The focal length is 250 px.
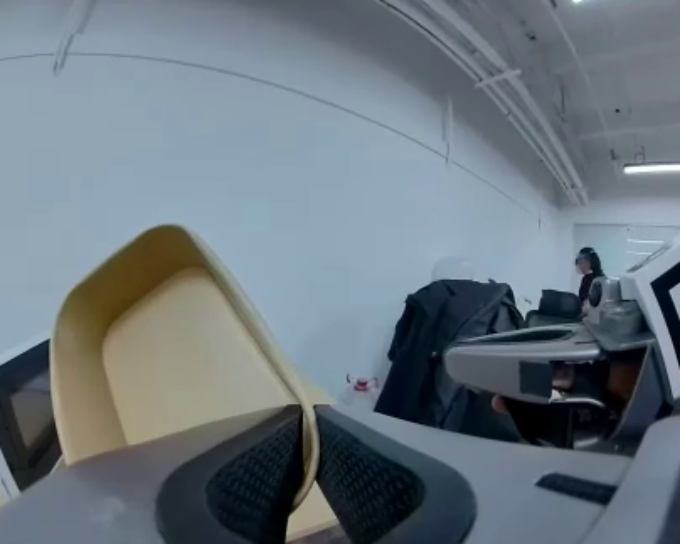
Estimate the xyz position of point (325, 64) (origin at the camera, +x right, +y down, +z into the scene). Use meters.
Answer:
(-0.046, -1.251, 1.305)

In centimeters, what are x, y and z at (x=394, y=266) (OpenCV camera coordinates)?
(36.8, -3.5, 171.5)

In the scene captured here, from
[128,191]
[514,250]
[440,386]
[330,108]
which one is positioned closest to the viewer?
[440,386]

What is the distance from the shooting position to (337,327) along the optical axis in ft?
4.86

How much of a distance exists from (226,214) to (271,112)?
596 mm

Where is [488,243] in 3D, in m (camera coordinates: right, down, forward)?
(1.522, -0.295, 2.475)

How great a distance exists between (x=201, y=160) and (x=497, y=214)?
2.79 metres

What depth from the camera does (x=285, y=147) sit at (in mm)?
1216

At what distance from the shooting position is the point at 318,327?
1.41 m

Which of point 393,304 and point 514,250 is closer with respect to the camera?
point 393,304

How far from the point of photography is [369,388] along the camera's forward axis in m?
1.36

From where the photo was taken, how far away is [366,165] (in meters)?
1.52

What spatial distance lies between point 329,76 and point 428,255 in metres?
1.39

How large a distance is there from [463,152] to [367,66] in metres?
1.15

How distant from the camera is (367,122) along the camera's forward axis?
4.961 ft

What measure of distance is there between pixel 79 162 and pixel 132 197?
0.942 ft

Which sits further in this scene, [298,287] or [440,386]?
[298,287]

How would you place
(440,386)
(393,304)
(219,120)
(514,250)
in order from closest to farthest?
(440,386)
(219,120)
(393,304)
(514,250)

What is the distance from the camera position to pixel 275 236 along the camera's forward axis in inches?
48.04

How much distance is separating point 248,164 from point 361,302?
1011 millimetres

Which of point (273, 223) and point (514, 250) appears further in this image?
point (514, 250)

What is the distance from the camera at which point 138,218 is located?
85.2cm

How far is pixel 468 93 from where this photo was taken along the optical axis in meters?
2.18
